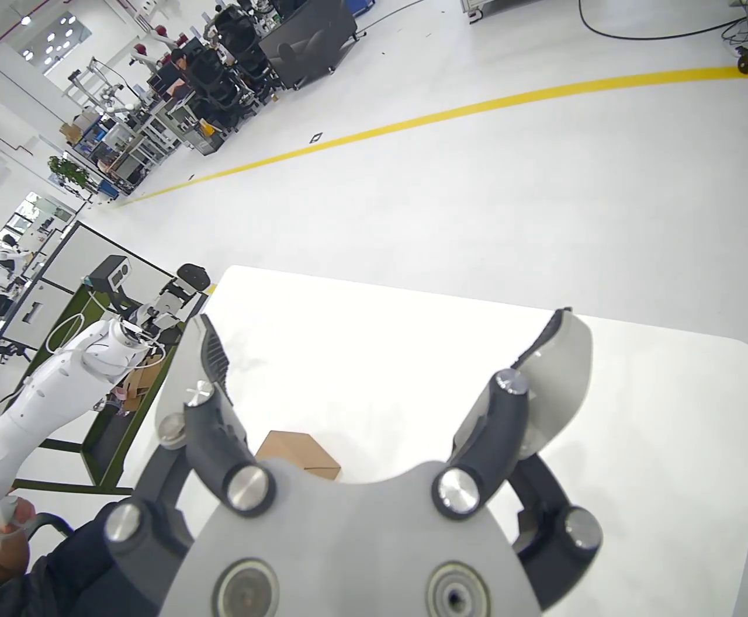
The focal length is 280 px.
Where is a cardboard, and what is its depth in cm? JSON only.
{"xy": [297, 449], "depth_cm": 38.0}
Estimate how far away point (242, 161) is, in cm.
312.4
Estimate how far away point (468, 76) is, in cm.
193.6
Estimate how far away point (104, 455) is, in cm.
91.3
